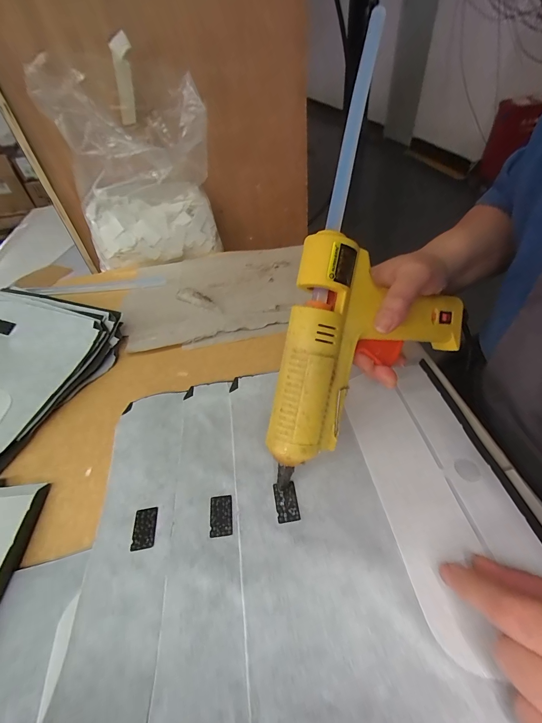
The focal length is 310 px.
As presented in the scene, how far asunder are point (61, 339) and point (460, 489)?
1.319 feet

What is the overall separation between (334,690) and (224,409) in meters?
0.197

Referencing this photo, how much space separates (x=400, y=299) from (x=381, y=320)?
1.9cm

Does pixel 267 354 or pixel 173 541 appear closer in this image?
pixel 173 541

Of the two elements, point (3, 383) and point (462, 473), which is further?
point (3, 383)

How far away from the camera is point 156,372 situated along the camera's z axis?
33.6 cm

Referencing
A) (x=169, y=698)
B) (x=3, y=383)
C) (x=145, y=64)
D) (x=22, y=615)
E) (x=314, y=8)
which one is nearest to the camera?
(x=169, y=698)

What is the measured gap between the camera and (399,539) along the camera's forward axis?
0.203 meters

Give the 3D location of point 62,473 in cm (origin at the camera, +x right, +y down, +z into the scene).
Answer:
(-17.8, 9.6, 26.6)

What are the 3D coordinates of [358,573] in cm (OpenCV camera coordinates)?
(5.5, 13.4, 19.6)

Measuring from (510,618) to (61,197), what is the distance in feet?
2.181

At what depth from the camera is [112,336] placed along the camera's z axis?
1.164 ft

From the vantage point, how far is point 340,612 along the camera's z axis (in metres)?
0.184

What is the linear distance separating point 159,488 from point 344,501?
0.144 meters

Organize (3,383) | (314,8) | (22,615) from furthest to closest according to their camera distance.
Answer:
(314,8) > (3,383) > (22,615)

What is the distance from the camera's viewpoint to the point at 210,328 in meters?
0.375

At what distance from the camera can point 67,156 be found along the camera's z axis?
404 millimetres

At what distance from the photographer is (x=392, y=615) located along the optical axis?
0.182 m

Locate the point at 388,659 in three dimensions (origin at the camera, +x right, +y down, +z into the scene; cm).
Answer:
(6.3, 16.1, 16.8)

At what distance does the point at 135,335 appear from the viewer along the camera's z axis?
380 mm

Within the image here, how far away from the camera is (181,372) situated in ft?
1.104

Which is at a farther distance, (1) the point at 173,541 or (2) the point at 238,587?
(1) the point at 173,541

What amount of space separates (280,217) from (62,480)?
1.690 ft
